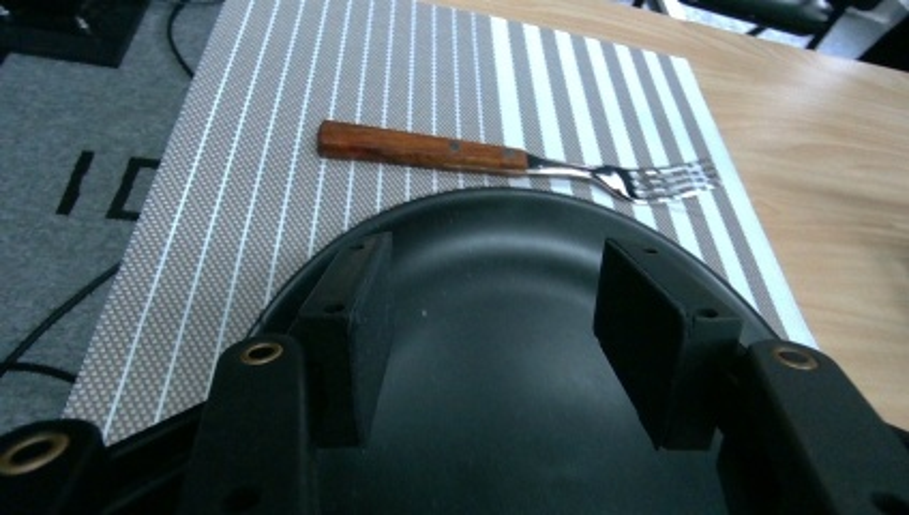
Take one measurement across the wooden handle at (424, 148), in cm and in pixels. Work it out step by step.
True size ≈ 9.9 cm
Edge pixels: (317, 138), (526, 159)
Apparent size = √((526 − 317)² + (159 − 138)²) = 210 px
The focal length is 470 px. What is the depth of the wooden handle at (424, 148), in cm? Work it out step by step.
Distance from the camera = focal length × true size ÷ apparent size = 470 × 9.9 ÷ 210 = 22.2 cm
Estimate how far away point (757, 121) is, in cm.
31.9
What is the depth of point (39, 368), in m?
0.659
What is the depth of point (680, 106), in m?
0.305
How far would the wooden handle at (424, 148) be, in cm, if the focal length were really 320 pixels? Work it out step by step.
Distance from the camera = focal length × true size ÷ apparent size = 320 × 9.9 ÷ 210 = 15.1 cm
